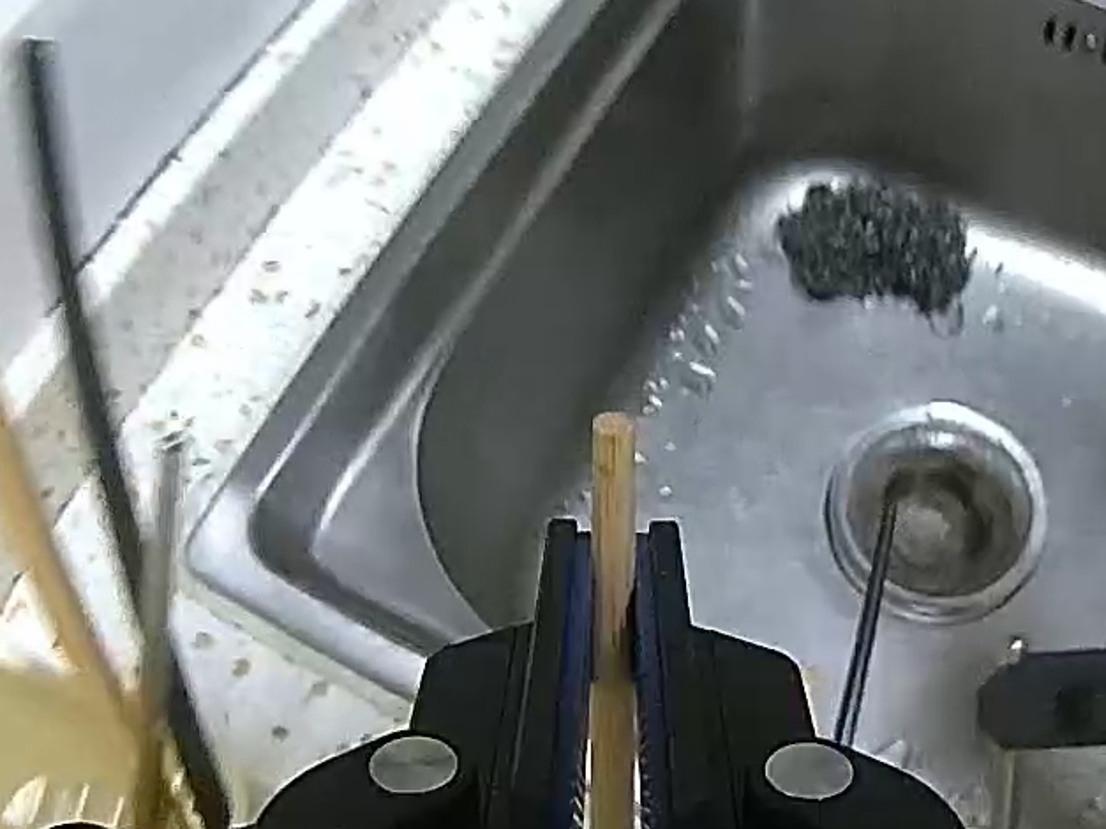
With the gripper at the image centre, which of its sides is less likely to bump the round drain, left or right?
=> left
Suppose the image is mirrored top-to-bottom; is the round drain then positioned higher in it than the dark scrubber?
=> yes
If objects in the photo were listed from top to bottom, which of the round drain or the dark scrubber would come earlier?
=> the dark scrubber
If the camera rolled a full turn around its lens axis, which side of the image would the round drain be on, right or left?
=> right
